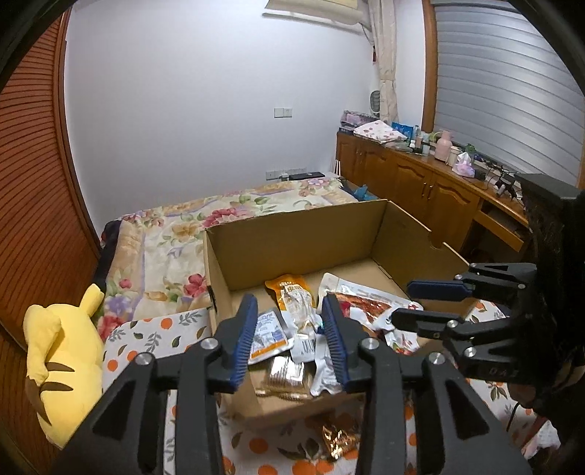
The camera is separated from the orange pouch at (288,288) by 33.4 cm.
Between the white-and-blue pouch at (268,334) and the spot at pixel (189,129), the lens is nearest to the white-and-blue pouch at (268,334).
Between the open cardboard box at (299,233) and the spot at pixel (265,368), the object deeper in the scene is the open cardboard box at (299,233).
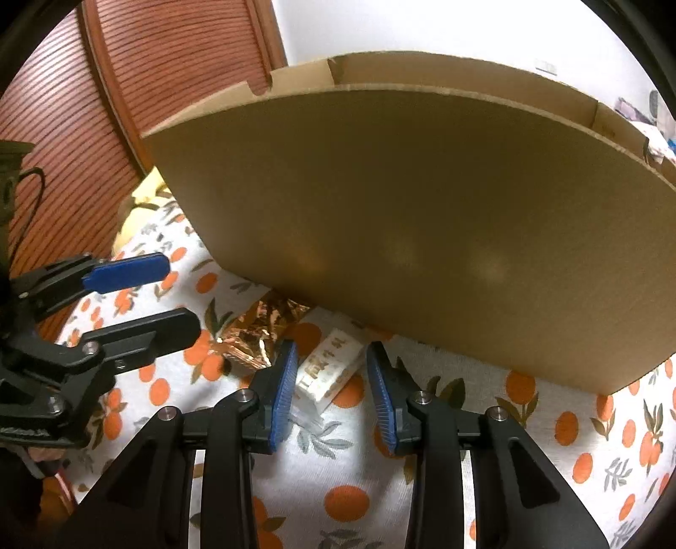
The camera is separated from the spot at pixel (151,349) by 8.0 cm.
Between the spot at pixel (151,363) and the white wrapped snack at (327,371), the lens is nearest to the spot at pixel (151,363).
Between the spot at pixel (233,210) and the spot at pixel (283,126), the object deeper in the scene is the spot at pixel (233,210).
